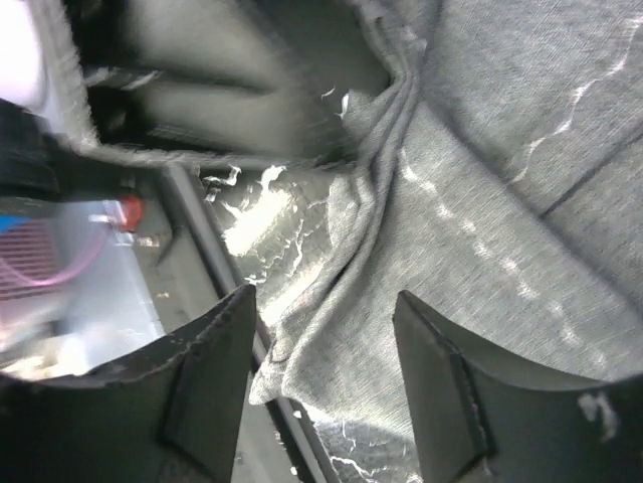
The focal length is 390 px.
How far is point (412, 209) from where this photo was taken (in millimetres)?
197

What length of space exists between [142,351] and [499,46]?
0.170 metres

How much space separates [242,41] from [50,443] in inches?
3.81

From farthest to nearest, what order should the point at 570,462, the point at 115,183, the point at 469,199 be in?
1. the point at 115,183
2. the point at 469,199
3. the point at 570,462

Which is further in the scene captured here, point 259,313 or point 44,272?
point 44,272

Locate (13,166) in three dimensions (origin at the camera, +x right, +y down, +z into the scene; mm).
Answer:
(-234, -59, 292)

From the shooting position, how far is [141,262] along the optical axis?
1.344 feet

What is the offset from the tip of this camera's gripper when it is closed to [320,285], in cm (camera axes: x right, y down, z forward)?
(-0.1, 0.2, 6.9)

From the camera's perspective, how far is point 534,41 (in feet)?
0.495

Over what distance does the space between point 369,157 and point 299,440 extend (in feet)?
0.703

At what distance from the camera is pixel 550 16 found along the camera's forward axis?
14.6 centimetres

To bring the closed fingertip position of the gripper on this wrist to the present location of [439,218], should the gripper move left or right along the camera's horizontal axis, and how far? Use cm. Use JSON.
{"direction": "right", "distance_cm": 5.6}

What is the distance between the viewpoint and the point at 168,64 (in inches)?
4.32

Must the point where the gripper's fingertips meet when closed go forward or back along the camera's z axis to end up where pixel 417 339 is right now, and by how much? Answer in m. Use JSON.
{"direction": "back", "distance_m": 0.039}

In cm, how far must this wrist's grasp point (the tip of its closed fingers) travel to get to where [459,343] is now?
6.7

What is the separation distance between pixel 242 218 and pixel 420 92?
0.160 metres

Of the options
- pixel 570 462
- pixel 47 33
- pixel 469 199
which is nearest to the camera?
pixel 570 462

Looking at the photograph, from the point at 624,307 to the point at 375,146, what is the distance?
0.124 m

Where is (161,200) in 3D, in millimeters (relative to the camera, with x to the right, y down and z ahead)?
(-153, -42, 365)

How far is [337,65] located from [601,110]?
0.109 metres

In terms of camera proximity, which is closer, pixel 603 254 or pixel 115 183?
pixel 603 254

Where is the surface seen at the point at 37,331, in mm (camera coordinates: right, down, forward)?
(-511, 152, 690)

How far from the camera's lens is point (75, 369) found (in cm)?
64.5

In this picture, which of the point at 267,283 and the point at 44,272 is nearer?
the point at 267,283

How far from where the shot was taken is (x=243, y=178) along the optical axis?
28.4 centimetres

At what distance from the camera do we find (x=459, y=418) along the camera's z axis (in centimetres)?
7.6

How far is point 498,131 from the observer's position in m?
0.165
